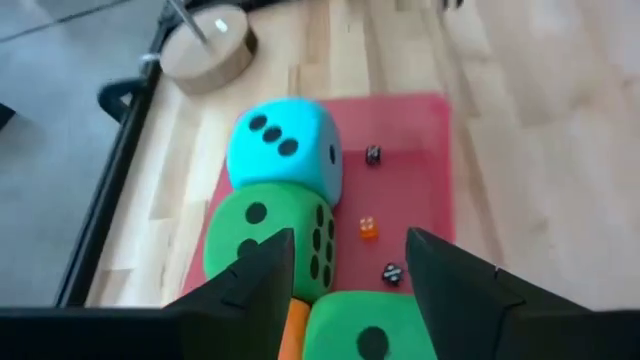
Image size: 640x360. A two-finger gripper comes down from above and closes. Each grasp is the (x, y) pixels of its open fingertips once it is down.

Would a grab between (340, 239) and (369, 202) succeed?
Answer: No

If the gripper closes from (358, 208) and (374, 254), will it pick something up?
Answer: Yes

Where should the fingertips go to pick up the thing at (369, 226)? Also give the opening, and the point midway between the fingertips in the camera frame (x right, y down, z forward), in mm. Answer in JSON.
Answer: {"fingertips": [[365, 211], [371, 249]], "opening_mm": 35, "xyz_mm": [40, 41, 281]}

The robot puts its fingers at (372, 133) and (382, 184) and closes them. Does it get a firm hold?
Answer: Yes

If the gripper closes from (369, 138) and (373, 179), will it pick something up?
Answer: Yes

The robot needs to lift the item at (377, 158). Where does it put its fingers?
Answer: [[373, 181], [374, 135]]

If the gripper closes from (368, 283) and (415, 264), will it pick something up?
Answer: Yes

